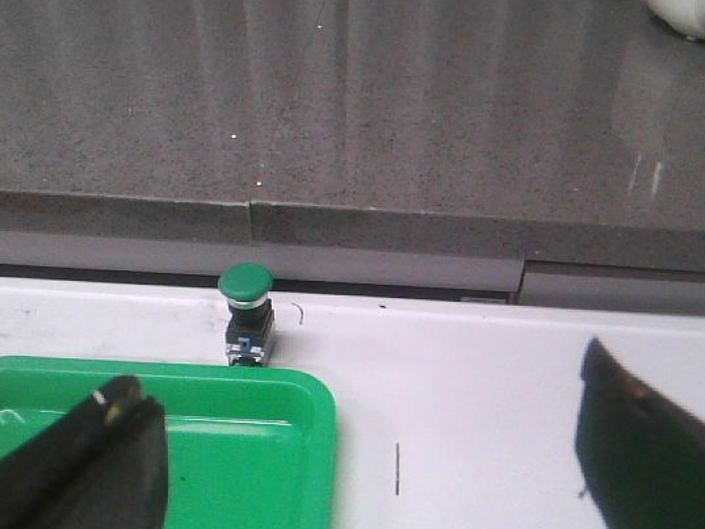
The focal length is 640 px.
| front-most of the surface at [479, 87], the surface at [181, 326] | surface at [181, 326] |
| the surface at [47, 320] observed depth (centimeters) | 53.2 |
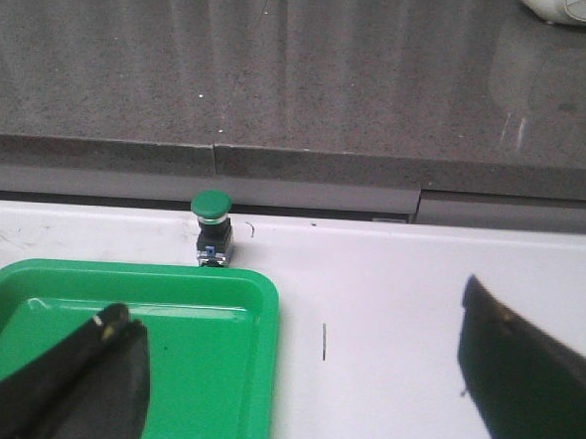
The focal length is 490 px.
| front-most of the surface at [176, 157], the surface at [330, 53] | surface at [176, 157] |
| the surface at [292, 303] observed depth (centimeters) | 47.1 |
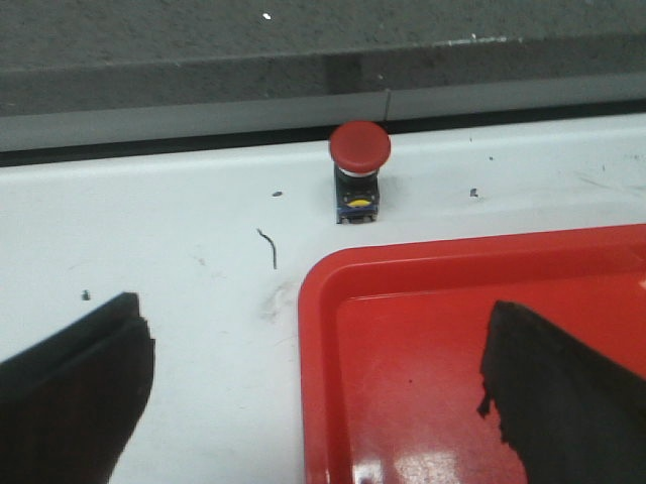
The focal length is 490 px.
| front-most of the surface at [162, 68], the surface at [38, 459] | surface at [38, 459] |
| the surface at [28, 394] observed depth (centimeters) | 6.3 |
